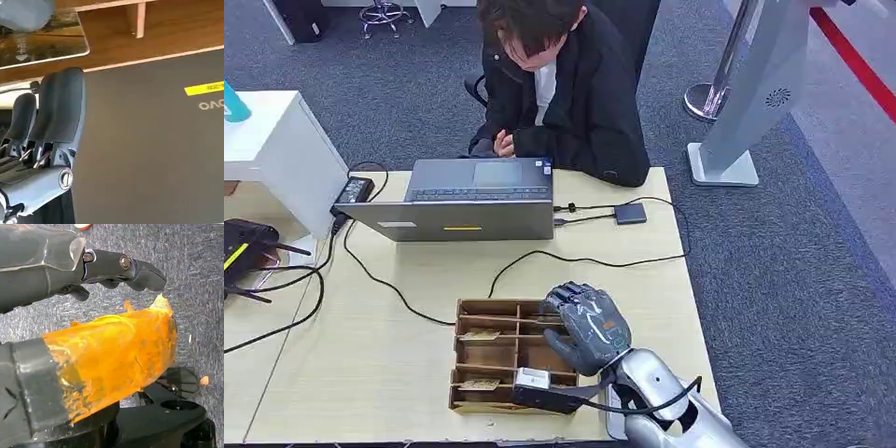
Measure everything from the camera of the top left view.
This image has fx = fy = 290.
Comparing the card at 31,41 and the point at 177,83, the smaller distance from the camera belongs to the card at 31,41.
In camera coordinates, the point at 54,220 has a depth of 54.3 cm.
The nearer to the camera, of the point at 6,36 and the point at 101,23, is the point at 6,36.
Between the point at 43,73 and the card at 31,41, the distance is 3.6 cm.
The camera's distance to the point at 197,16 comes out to 18.4 cm.
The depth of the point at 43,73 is 16.0 cm.
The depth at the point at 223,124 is 33.4 cm.
